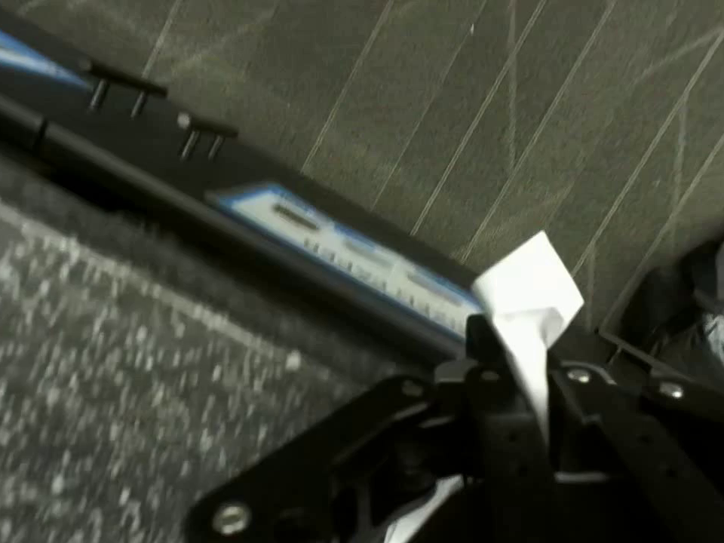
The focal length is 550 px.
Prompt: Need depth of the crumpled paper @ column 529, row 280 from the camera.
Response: In camera coordinates, the crumpled paper @ column 529, row 280 has a depth of 147 mm.

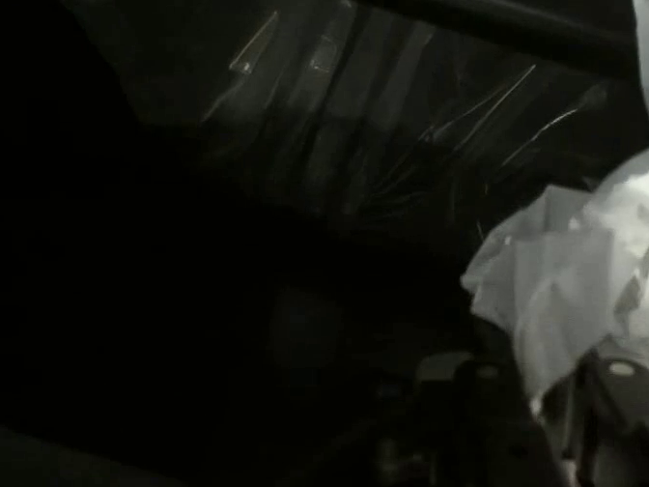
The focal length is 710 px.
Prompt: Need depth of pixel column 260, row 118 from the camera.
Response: In camera coordinates, pixel column 260, row 118 has a depth of 503 mm.

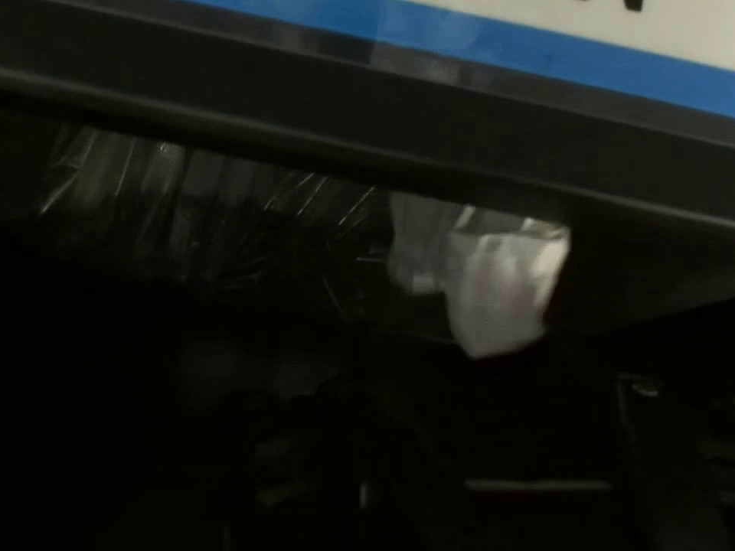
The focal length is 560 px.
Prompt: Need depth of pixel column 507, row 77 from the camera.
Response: In camera coordinates, pixel column 507, row 77 has a depth of 122 mm.

